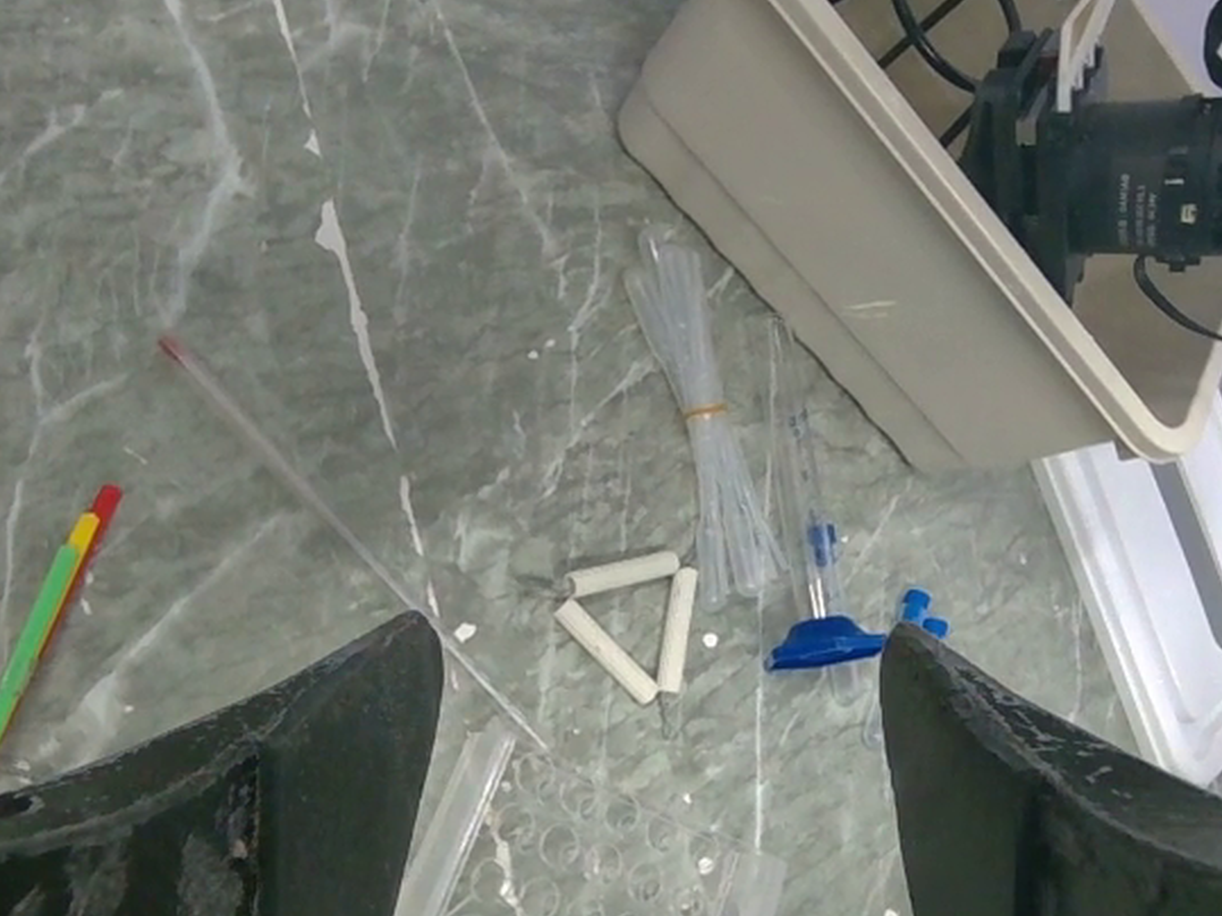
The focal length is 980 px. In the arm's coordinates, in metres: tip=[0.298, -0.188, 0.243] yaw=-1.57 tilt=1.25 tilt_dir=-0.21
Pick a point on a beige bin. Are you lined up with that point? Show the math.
Beige bin: at (783, 137)
Spot straight below the gripper: (313, 732)
Offset right in the picture: about 0.130 m
Offset up in the picture: about 0.236 m
Picture right, in the arm's axes = (cos(yaw), sin(yaw)) = (cos(-1.57), sin(-1.57)) = (0.001, -1.000)
Picture up, in the arm's axes = (-sin(yaw), cos(yaw)) = (1.000, 0.001)
Move = offset right * picture right + offset up * picture up = 0.130 * (0.001, -1.000) + 0.236 * (1.000, 0.001) = (0.236, -0.130) m
New position = tip + move = (0.298, -0.188) + (0.236, -0.130) = (0.534, -0.318) m
Distance to move = sqrt(0.236^2 + (-0.130)^2) = 0.269 m
Lined up (within 0.02 m)? 0.269 >= 0.02, so no
